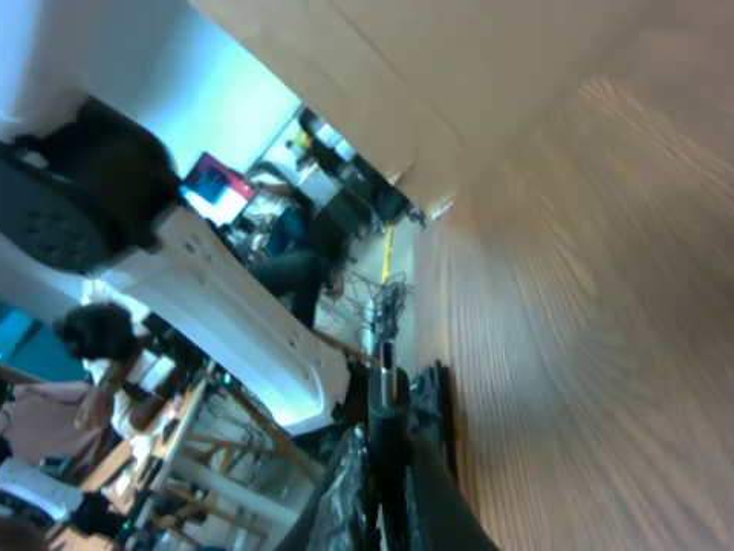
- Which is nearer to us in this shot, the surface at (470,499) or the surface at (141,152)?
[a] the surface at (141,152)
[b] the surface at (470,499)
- a
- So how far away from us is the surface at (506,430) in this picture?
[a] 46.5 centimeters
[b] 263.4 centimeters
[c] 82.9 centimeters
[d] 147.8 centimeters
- a
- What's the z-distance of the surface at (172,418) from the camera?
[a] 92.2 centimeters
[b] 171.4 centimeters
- b
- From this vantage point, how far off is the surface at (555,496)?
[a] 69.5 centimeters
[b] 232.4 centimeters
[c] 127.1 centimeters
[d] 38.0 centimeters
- d
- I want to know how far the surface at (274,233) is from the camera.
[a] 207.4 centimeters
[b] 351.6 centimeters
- b
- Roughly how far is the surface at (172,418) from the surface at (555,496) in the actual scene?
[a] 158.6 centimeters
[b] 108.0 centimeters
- a
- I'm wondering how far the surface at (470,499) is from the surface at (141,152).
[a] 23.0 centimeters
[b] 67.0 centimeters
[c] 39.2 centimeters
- c
